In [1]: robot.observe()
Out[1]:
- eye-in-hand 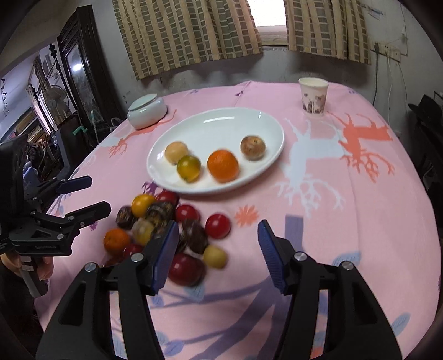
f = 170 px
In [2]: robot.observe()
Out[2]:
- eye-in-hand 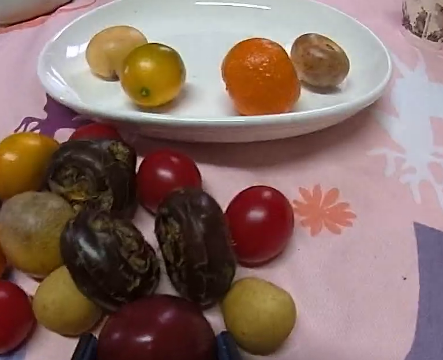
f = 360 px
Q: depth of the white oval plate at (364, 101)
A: The depth is 0.18 m.
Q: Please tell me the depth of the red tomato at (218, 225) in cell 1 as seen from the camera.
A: It's 0.19 m away.
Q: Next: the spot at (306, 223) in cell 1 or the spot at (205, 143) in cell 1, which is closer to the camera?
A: The closer one is the spot at (306, 223) in cell 1.
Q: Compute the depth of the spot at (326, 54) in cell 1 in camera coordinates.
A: Close to 0.52 m.
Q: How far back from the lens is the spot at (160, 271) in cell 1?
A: The spot at (160, 271) in cell 1 sits about 0.07 m away.
